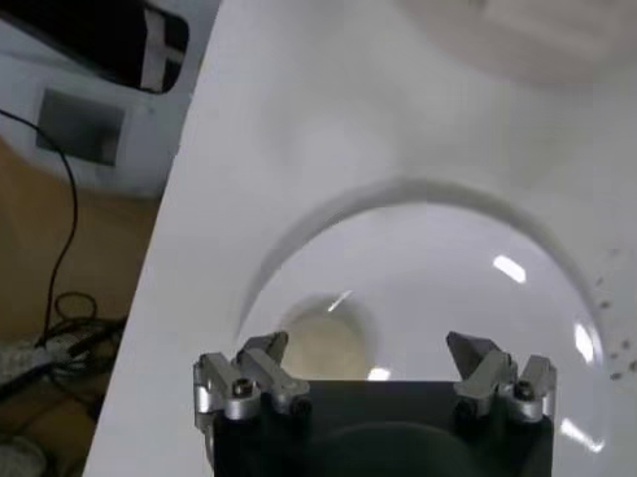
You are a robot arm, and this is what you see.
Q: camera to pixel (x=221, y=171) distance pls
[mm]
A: About 378mm from the camera.
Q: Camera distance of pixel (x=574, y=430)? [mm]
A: Roughly 355mm.
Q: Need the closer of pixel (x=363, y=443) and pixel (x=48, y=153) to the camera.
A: Pixel (x=363, y=443) is nearer the lens.
